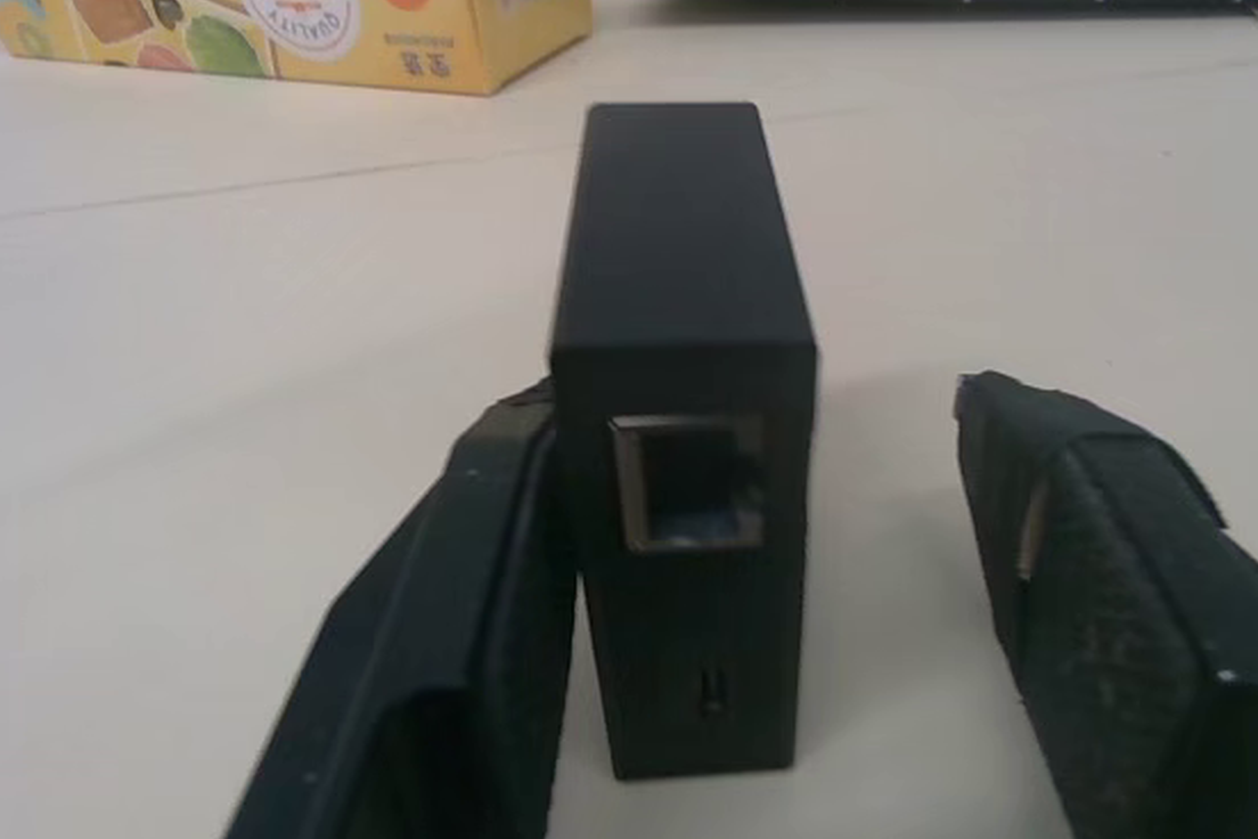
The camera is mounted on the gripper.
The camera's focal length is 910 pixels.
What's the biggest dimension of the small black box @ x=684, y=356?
around 7.3 centimetres
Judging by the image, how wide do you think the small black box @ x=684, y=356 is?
around 2.0 centimetres
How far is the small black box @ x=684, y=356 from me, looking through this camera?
around 6.8 centimetres
